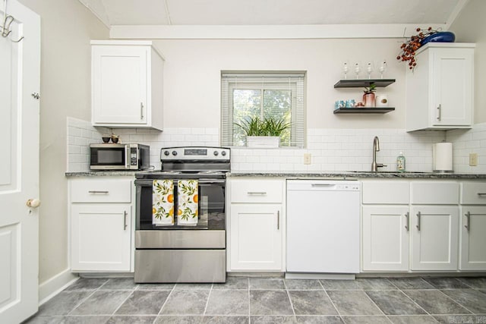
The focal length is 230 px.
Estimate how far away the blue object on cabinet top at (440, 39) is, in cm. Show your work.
Opposite edges: (421, 41), (455, 37)
True size: about 34.6 cm
Size in pixels = sqrt((455 - 421)^2 + (41 - 37)^2) = 34 px
Distance from the camera = focal length * true size / size in pixels = 230 * 34.6 / 34 = 234.1 cm
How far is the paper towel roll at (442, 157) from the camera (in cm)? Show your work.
Opposite edges: (442, 142), (442, 172)
True size: about 31.8 cm
Size in pixels = 172 - 142 = 30 px
Distance from the camera = focal length * true size / size in pixels = 230 * 31.8 / 30 = 243.8 cm
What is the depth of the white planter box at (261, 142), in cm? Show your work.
Opposite edges: (246, 142), (280, 142)
True size: about 38.8 cm
Size in pixels = 280 - 246 = 34 px
Distance from the camera = focal length * true size / size in pixels = 230 * 38.8 / 34 = 262.5 cm
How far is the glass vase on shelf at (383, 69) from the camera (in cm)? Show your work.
Opposite edges: (385, 61), (380, 78)
True size: about 20.2 cm
Size in pixels = sqrt((385 - 380)^2 + (78 - 61)^2) = 18 px
Distance from the camera = focal length * true size / size in pixels = 230 * 20.2 / 18 = 258.1 cm
